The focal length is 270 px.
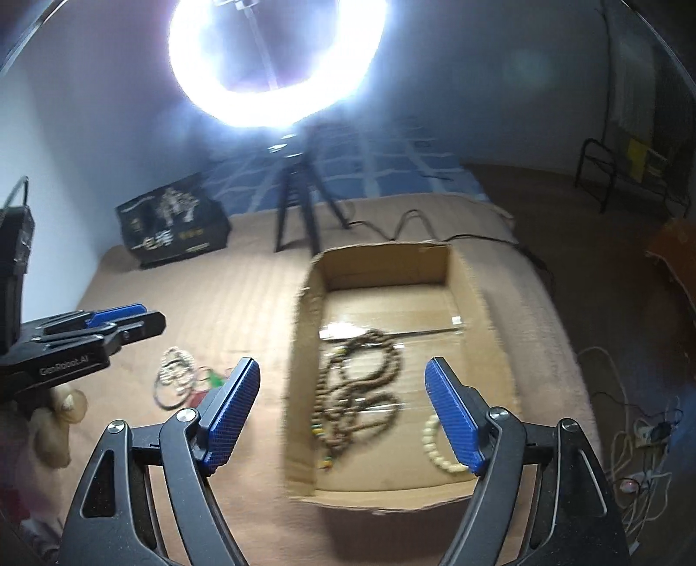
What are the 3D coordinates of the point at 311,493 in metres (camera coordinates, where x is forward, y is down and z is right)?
(0.174, 0.169, -0.026)

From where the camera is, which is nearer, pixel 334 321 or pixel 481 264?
pixel 334 321

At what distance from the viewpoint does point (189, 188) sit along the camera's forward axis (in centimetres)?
40.0

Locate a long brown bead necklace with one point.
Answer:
[360,383]

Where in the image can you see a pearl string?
(175, 363)

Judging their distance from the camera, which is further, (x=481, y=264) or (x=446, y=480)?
(x=481, y=264)

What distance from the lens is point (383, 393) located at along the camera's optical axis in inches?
9.52

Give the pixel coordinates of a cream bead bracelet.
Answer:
(440, 453)

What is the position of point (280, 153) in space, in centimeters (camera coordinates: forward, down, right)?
(30.5, -17.3, -7.9)

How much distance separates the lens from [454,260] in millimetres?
293

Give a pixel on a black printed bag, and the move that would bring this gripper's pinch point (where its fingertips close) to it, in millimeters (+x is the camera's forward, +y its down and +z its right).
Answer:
(173, 222), offset (300, -164, -325)

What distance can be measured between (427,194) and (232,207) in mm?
473

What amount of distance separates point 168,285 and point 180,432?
462 mm

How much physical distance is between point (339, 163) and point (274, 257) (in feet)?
1.481

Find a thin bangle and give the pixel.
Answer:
[173, 394]

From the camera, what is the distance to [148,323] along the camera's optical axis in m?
0.156

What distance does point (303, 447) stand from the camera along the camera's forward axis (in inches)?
7.58

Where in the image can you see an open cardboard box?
[478, 304]

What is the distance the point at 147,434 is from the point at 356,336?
0.248 meters

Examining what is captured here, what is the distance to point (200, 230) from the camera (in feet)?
1.444

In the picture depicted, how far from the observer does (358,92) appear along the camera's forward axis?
1.005m

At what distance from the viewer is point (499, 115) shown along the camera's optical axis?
1.160m

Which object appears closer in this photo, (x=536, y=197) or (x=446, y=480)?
(x=446, y=480)
